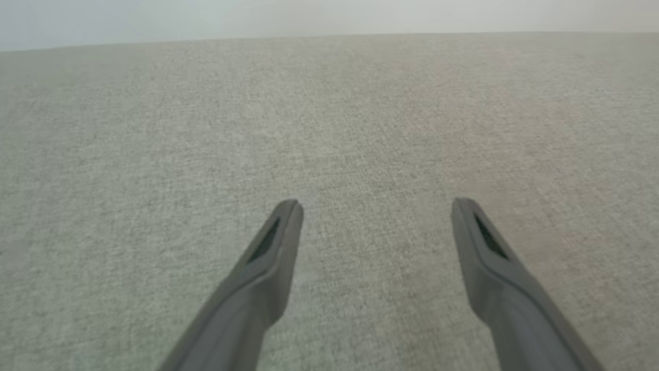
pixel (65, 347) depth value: 11.2 centimeters
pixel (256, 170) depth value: 16.6 centimeters
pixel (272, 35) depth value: 49.2 centimeters
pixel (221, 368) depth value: 6.5 centimeters
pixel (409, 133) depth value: 18.8 centimeters
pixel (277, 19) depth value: 48.2 centimeters
